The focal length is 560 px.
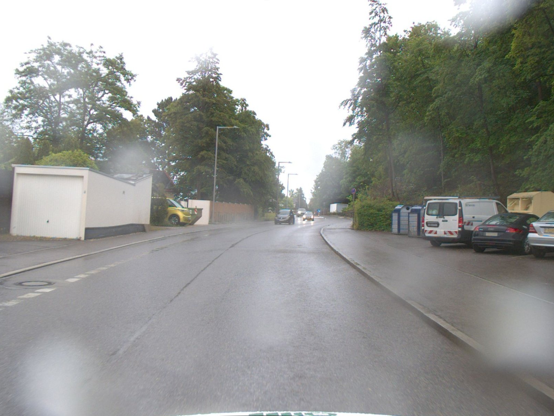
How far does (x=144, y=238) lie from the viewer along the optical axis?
23.7 meters

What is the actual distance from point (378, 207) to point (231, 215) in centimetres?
2171

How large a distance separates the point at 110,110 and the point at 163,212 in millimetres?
12786

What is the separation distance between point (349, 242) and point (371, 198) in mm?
20609

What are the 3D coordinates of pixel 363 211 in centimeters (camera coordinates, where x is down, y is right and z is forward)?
(23, 602, 3907)

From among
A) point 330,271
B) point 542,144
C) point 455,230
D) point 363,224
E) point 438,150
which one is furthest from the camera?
point 438,150

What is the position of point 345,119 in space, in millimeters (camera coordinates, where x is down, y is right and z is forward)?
(-6711, 5494, 44773)

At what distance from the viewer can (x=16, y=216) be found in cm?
2098

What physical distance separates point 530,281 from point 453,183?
32.5 m

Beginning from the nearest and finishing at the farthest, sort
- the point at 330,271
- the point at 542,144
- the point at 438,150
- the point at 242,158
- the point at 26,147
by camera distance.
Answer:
the point at 330,271 < the point at 542,144 < the point at 26,147 < the point at 438,150 < the point at 242,158

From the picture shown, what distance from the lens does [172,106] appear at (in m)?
71.3

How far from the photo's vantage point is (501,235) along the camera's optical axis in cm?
1883

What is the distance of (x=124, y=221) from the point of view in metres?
25.3

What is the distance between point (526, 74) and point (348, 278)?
21246mm

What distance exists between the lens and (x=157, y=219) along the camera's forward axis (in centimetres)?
3697

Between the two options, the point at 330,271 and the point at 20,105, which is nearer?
the point at 330,271

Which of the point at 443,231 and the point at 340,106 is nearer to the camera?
the point at 443,231

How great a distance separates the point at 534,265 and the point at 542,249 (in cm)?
359

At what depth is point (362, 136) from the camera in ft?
142

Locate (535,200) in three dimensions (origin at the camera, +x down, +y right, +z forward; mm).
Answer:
(-303, 11060, 24149)

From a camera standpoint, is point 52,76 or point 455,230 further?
point 52,76

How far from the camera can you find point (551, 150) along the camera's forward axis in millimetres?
25849

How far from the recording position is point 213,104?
204 feet
